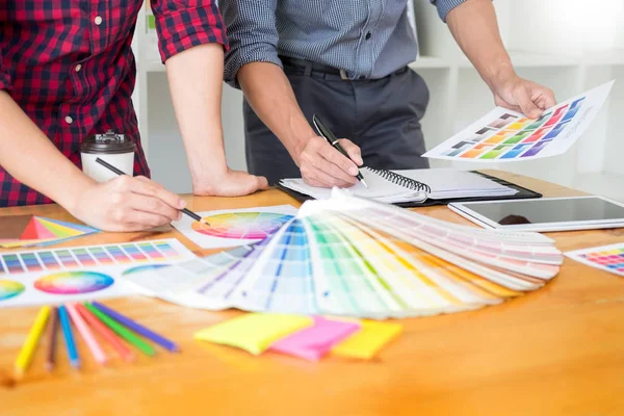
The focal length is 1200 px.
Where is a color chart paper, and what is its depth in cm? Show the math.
Pixel: (361, 264)
Opposite edges: (124, 277), (561, 255)
Span in the image = √((561 − 124)² + (277 − 255)²) = 438 px
True span ≈ 46.3 cm
Distance = focal length × true span ÷ span in the image = 1200 × 46.3 ÷ 438 = 126.8 cm
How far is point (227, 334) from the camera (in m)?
1.155
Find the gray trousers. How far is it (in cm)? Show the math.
Pixel: (349, 120)
Opposite edges: (245, 136), (424, 109)
Span in the image = √((424 − 245)² + (136 − 109)²) = 181 px
True span ≈ 31.6 cm
Distance = focal length × true span ÷ span in the image = 1200 × 31.6 ÷ 181 = 209.5 cm
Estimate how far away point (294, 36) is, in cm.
200.0
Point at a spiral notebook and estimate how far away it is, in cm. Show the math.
Pixel: (419, 186)
Opposite edges: (280, 186), (540, 195)
Span in the image = √((540 − 280)² + (195 − 186)²) = 260 px
True span ≈ 36.7 cm
Distance = focal length × true span ÷ span in the image = 1200 × 36.7 ÷ 260 = 169.4 cm
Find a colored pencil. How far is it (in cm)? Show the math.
Pixel: (123, 173)
Opposite edges: (96, 158), (209, 224)
Span in the image = √((209 − 96)² + (224 − 158)²) = 131 px
True span ≈ 16.6 cm
Distance = focal length × true span ÷ span in the image = 1200 × 16.6 ÷ 131 = 152.1 cm
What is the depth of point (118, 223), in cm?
145.9
